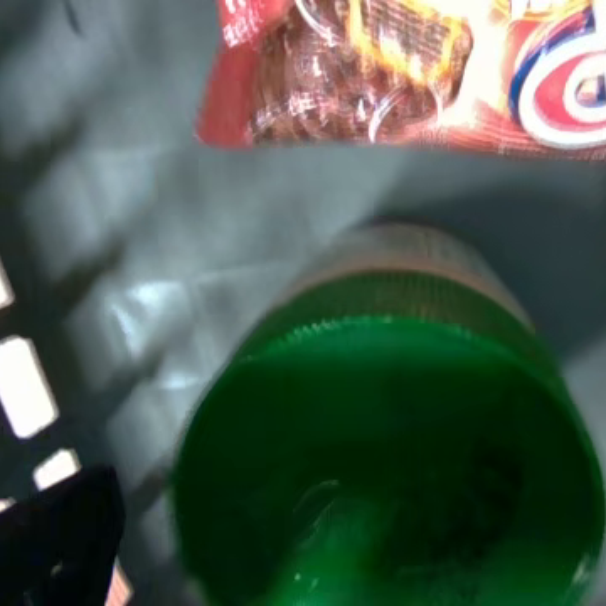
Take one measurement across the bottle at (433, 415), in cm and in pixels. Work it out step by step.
Actual span ≈ 5.3 cm
Opposite edges: (196, 415), (578, 415)
Span in pixels = 578 - 196 = 382 px
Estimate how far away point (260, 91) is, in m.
0.14
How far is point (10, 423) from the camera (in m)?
0.14
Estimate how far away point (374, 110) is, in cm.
13.2
